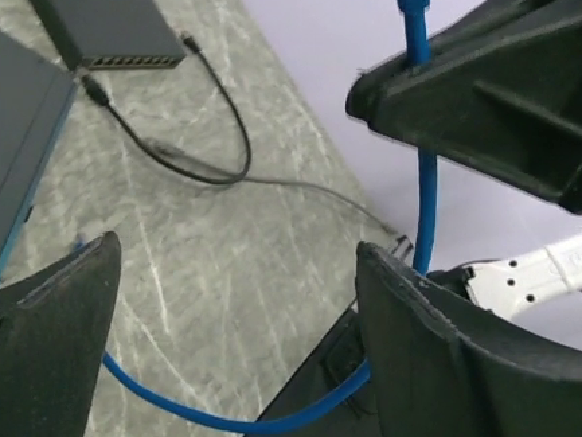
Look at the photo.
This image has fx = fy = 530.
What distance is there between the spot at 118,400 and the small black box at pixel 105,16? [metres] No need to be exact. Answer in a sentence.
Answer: The distance is about 0.37m.
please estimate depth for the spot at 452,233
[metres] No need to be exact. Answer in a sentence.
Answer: That's 0.85m.
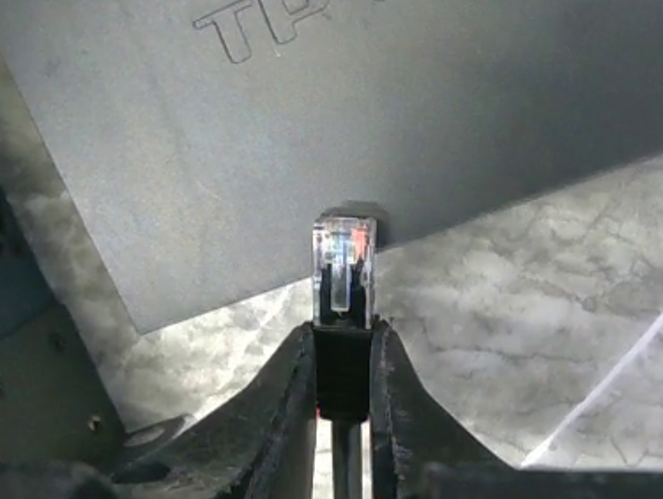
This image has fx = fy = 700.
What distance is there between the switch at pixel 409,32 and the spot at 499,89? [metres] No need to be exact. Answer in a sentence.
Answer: The distance is about 0.02m.
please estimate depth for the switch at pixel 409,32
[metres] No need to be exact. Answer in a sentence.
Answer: That's 0.13m.
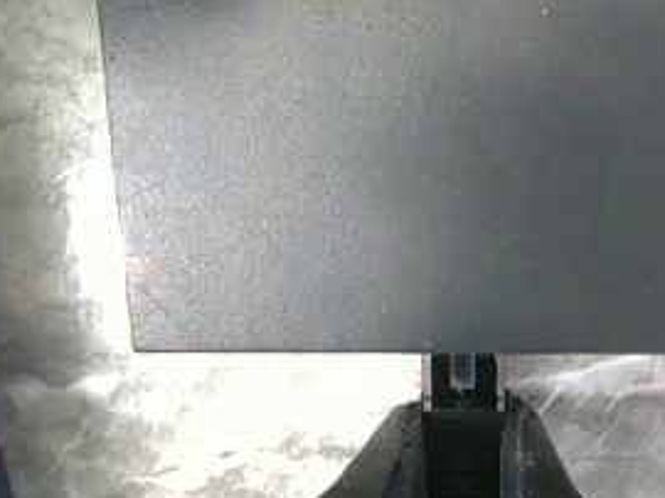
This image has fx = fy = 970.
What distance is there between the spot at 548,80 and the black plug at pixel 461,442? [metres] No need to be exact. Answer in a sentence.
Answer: The distance is about 0.05m.
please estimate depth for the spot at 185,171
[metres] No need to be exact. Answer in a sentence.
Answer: That's 0.12m.
